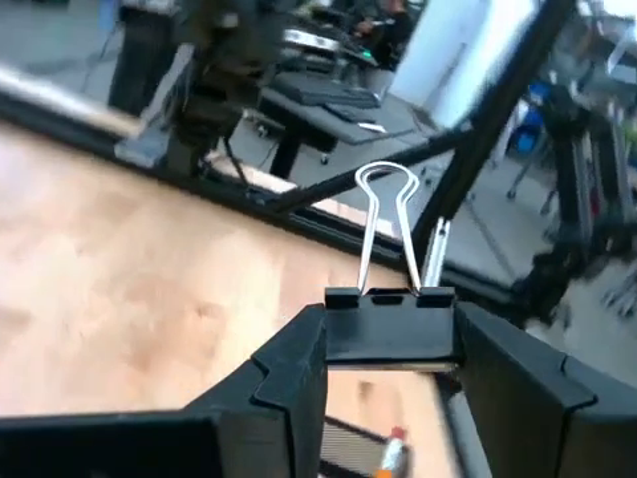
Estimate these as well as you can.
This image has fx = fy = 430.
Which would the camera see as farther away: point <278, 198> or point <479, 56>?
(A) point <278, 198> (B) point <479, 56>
B
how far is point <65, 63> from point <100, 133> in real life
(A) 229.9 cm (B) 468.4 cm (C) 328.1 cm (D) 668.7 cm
C
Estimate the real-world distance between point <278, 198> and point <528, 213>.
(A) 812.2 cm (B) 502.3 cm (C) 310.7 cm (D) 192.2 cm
B
